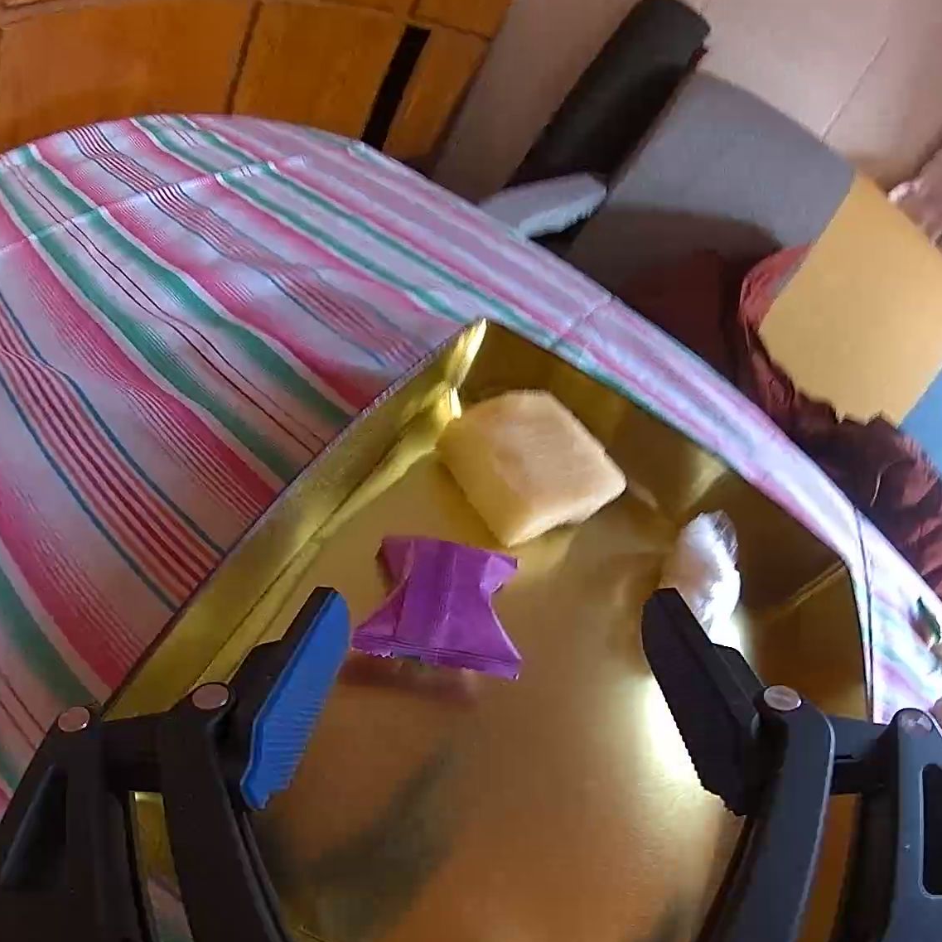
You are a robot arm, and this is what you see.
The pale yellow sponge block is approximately 65 mm in width.
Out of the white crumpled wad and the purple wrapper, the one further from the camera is the white crumpled wad.
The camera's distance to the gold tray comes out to 182 mm.
